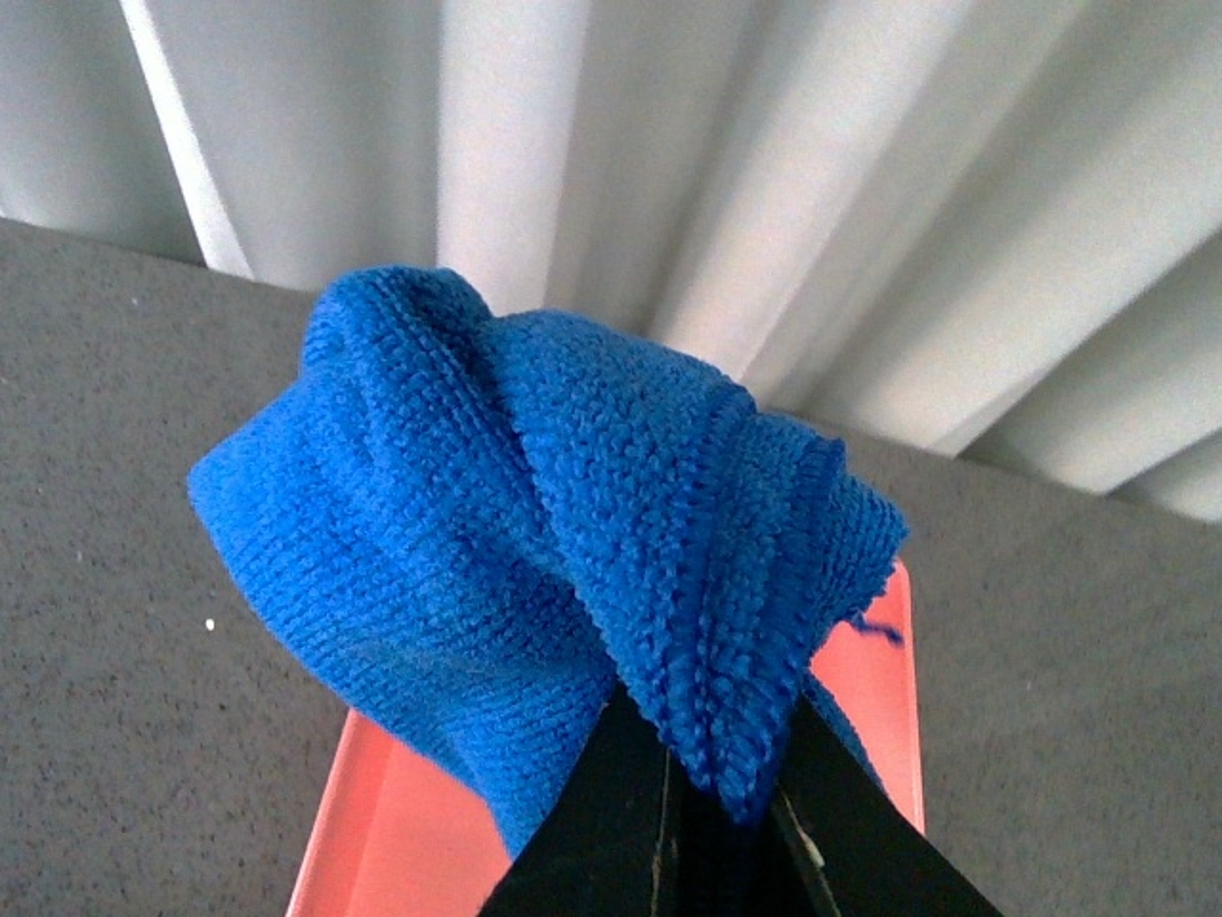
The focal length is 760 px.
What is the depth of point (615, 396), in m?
0.089
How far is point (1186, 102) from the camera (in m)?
0.327
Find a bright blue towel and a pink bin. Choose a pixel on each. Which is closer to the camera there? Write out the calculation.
Bright blue towel: at (537, 537), depth ≈ 8.7 cm
Pink bin: at (411, 841), depth ≈ 37.4 cm
Compare the depths: 8.7 < 37.4
Closer: bright blue towel
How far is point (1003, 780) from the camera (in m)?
0.452
